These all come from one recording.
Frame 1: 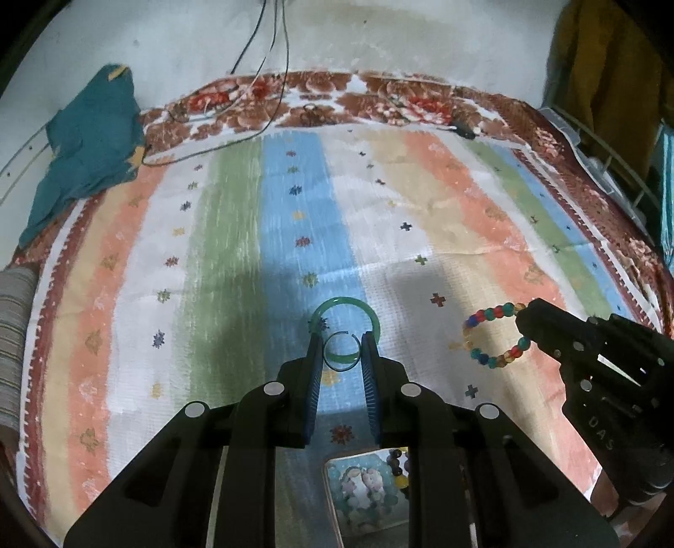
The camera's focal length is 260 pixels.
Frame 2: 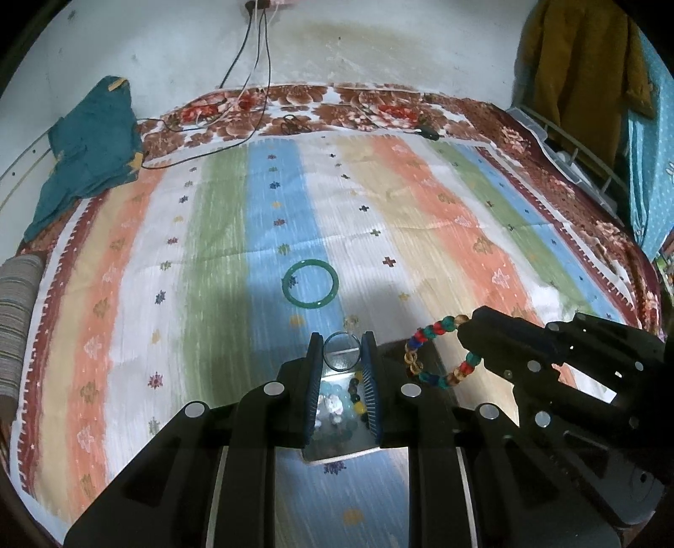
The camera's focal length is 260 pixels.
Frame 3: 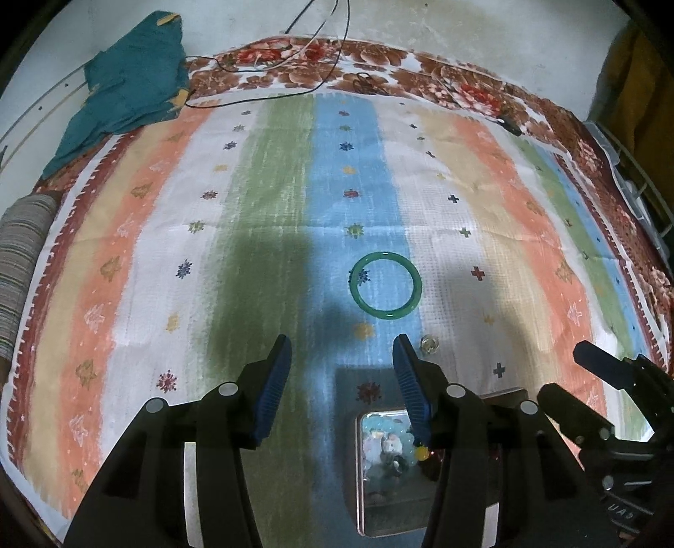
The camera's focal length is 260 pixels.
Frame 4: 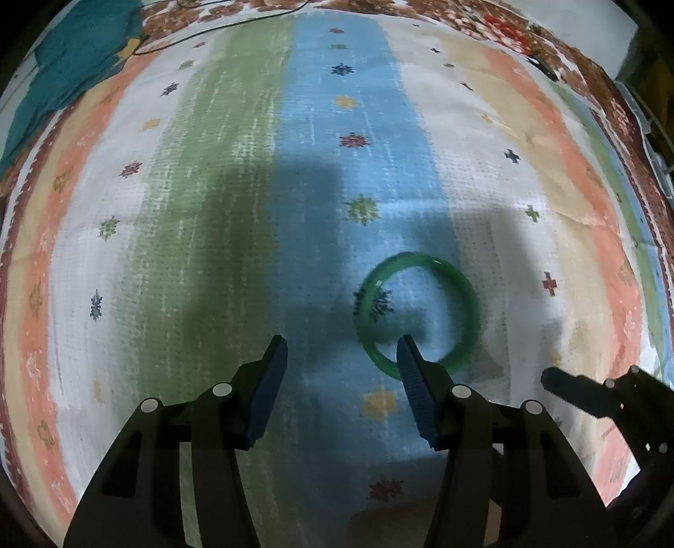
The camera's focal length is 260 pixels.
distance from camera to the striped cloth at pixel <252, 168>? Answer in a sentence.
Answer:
That's 15.8 centimeters.
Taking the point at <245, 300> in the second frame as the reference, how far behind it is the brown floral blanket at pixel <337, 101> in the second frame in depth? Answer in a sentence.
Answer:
That's about 41.1 centimeters.
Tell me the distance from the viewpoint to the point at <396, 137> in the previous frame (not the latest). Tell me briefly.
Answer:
Somewhere near 39.8 centimeters.
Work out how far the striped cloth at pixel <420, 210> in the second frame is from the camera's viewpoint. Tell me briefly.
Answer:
44.5 centimeters, roughly.
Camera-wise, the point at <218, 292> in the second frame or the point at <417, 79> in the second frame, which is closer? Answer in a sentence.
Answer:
The nearer one is the point at <218, 292> in the second frame.
